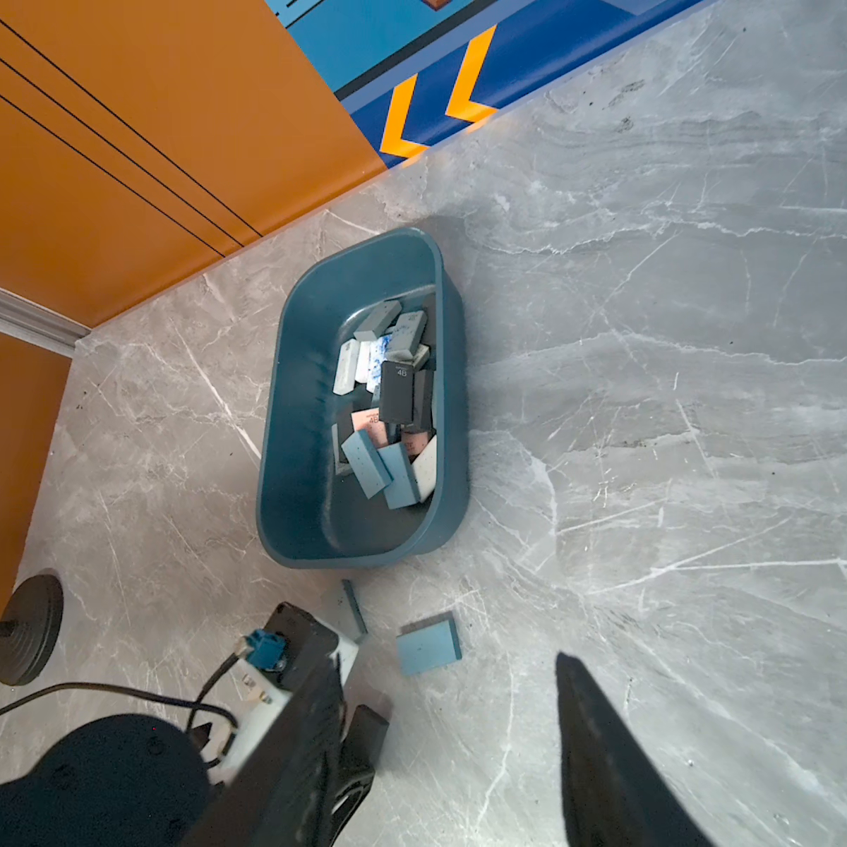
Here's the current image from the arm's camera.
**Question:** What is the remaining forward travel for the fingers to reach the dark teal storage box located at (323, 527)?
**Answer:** 257 mm

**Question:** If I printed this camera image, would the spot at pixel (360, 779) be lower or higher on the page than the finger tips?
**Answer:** Lower

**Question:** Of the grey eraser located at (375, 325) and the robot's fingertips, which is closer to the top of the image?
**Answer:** The grey eraser located at (375, 325)

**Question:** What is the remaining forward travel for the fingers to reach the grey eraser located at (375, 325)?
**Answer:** 343 mm

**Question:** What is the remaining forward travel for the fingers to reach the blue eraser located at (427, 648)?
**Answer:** 163 mm

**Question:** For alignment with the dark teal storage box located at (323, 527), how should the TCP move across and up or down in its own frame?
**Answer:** Left: 107 mm / down: 172 mm

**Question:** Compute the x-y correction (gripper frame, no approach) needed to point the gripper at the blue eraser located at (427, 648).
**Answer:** Left: 16 mm / down: 193 mm

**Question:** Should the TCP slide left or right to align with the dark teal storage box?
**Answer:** Left

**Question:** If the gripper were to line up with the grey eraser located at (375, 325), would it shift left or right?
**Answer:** Left

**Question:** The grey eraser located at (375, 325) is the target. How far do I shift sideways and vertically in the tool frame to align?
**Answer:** Left: 67 mm / down: 33 mm

